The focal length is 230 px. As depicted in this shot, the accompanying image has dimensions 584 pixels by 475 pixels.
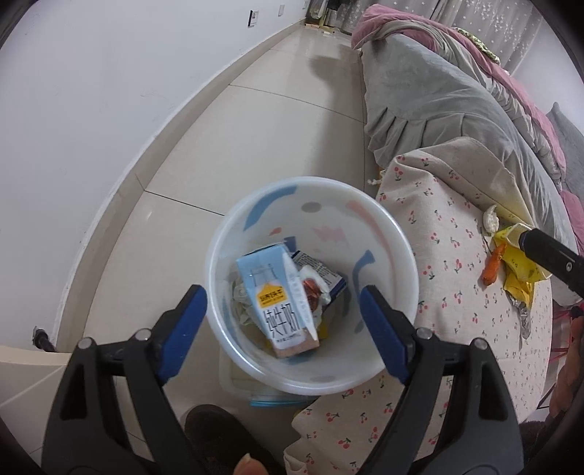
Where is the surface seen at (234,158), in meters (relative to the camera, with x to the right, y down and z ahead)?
(-0.135, -0.198, 0.590)

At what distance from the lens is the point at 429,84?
31.3cm

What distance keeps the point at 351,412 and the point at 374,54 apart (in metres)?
1.220

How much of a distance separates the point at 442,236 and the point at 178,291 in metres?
0.464

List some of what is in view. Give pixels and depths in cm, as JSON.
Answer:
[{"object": "white trash bin", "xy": [394, 241], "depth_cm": 19.3}, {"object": "blue-lidded box", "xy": [270, 398], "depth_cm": 25.9}, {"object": "blue milk carton", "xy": [270, 288], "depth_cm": 21.5}, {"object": "grey blanket", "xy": [437, 91], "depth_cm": 28.3}]

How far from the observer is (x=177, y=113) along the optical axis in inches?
20.53

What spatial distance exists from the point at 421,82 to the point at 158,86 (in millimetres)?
604

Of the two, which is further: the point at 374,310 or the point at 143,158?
the point at 143,158

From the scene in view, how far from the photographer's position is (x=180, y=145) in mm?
579

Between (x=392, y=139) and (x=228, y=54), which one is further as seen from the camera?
(x=228, y=54)

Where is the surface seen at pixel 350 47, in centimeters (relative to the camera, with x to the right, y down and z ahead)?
(58.1, -157.7, 139.9)

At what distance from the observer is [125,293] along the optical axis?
0.387 metres

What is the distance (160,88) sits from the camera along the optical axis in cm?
40.8

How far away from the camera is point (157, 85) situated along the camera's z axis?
15.28 inches

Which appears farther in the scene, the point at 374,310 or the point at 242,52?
the point at 242,52

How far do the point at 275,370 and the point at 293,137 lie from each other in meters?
0.658

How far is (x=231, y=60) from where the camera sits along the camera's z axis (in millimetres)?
690

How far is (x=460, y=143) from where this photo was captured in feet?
0.666
